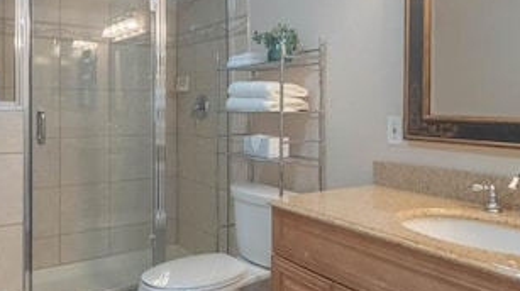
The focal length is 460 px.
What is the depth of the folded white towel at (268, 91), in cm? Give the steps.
Edges: (227, 88), (308, 91)
True span ~ 38.0 cm
Apparent span = sqrt((308 - 227)**2 + (91 - 88)**2) = 81 px
Distance from the camera = focal length * true span / apparent span = 460 * 38.0 / 81 = 215.8 cm
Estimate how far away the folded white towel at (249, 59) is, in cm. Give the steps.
Edges: (226, 63), (266, 56)
True span ~ 21.3 cm
Apparent span = sqrt((266 - 226)**2 + (63 - 56)**2) = 41 px
Distance from the camera = focal length * true span / apparent span = 460 * 21.3 / 41 = 239.0 cm
